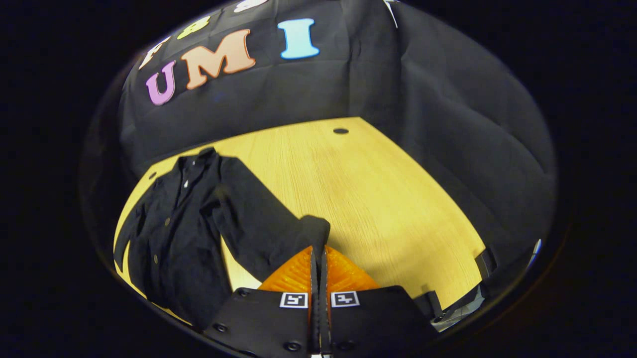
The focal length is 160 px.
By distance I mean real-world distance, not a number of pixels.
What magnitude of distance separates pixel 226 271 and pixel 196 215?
0.541 feet

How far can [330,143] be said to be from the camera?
461 millimetres

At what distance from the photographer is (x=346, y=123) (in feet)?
1.96

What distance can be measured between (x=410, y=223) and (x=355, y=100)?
0.67m

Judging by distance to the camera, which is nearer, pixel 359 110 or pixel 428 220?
pixel 428 220

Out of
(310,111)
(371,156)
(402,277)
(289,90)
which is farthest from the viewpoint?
(310,111)

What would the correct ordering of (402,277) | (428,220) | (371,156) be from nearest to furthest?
(402,277), (428,220), (371,156)

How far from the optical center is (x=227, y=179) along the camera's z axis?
358 mm

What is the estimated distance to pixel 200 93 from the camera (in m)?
0.48

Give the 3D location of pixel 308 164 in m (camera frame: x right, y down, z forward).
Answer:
(-0.016, -0.082, 0.388)

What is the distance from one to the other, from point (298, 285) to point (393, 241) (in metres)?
0.19

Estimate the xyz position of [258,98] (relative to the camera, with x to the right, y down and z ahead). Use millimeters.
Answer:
(-250, -478, 572)

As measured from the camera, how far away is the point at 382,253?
212mm

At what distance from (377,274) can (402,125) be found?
2.886 feet

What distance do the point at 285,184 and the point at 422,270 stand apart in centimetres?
31.3

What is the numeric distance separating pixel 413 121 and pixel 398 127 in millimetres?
106

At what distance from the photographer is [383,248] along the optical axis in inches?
8.55

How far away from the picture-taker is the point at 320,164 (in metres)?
0.39

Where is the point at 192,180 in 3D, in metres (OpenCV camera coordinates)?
(-0.343, -0.045, 0.362)

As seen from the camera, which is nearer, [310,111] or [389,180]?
[389,180]

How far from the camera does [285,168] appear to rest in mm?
387

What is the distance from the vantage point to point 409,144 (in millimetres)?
766
